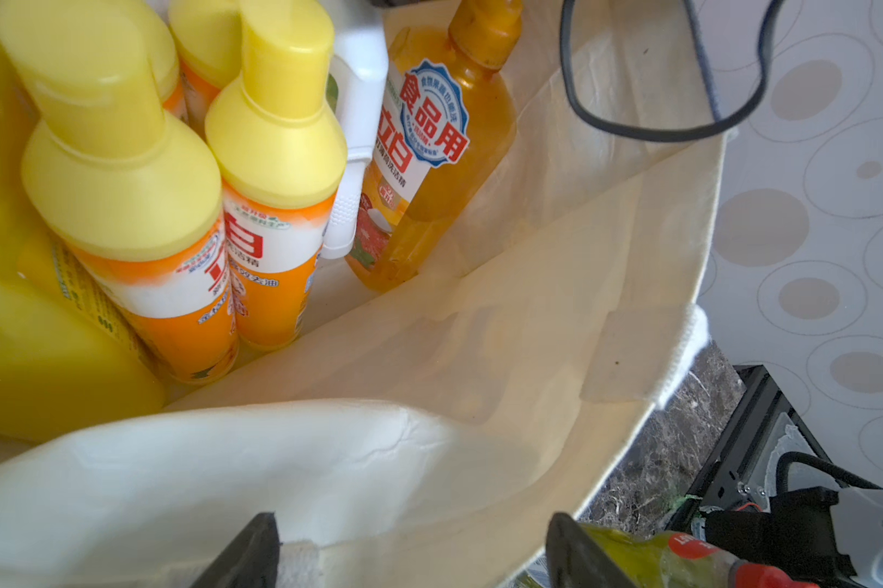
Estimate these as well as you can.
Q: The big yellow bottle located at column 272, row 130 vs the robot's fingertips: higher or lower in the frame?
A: higher
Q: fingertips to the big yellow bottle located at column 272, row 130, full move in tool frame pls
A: 4.8 centimetres to the left, 8.7 centimetres up and 7.9 centimetres forward
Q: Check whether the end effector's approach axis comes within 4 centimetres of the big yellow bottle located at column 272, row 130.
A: nope
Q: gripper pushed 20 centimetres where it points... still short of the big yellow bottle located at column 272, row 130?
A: nope
